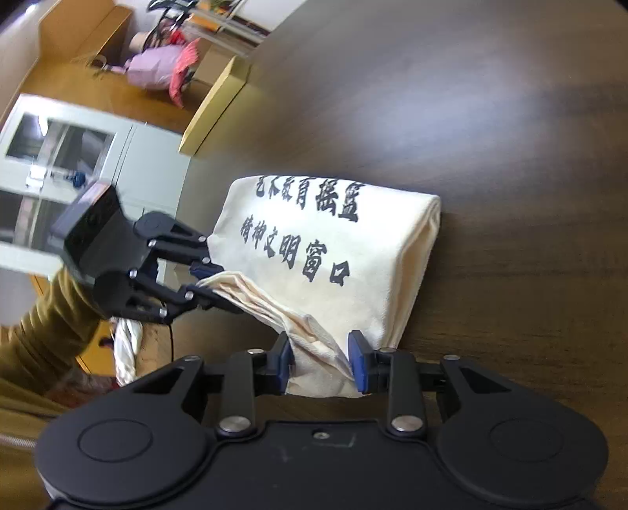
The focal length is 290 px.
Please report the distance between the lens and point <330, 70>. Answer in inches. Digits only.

10.4

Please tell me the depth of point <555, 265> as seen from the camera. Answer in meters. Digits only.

0.100

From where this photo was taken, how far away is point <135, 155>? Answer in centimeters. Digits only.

136.2

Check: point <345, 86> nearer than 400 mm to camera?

yes

